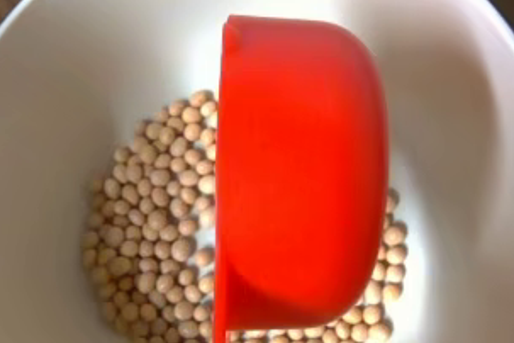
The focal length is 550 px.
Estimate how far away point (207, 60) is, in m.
0.198
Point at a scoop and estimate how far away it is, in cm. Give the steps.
Pixel: (304, 138)
Edges: (216, 231), (379, 234)
Size in pixels = sqrt((379 - 216)**2 + (234 - 231)**2) = 163 px
Real size ~ 2.9 cm
Distance = focal length * real size / size in pixels = 550 * 2.9 / 163 = 9.8 cm
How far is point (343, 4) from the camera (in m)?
0.160
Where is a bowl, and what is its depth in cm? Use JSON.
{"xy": [104, 44], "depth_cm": 18.1}
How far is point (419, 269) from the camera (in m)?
0.186
